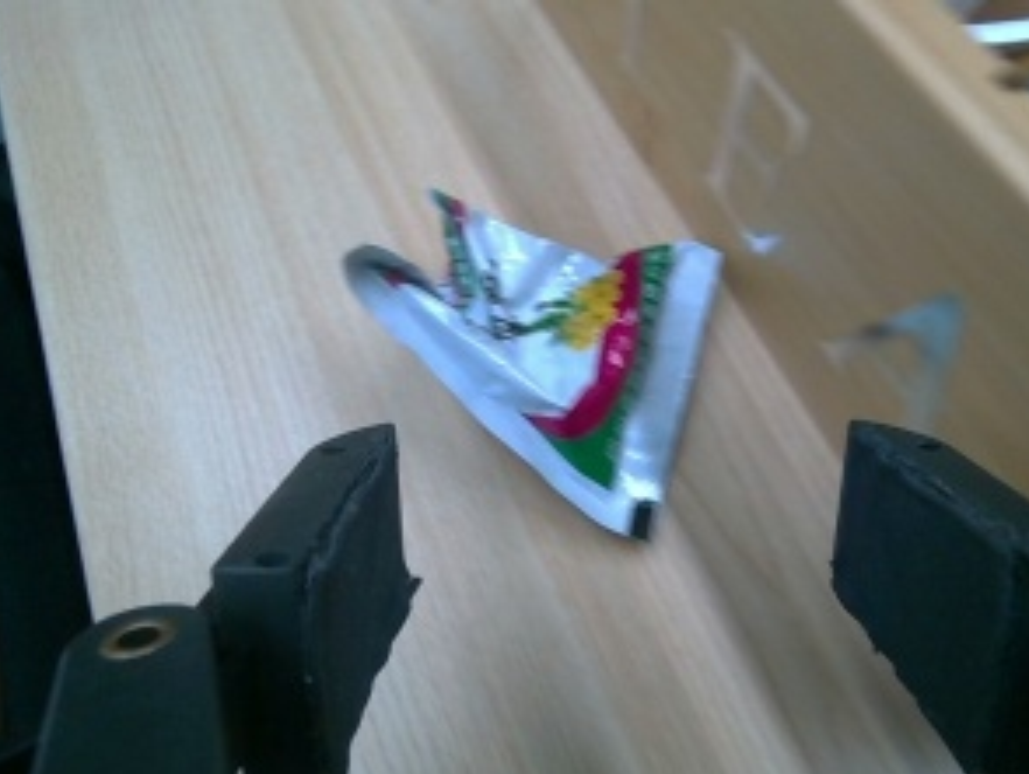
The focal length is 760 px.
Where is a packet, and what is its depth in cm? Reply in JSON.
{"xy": [558, 334], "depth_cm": 15.7}
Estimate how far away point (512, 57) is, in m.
0.214
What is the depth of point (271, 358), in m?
0.170
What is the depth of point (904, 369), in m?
0.128
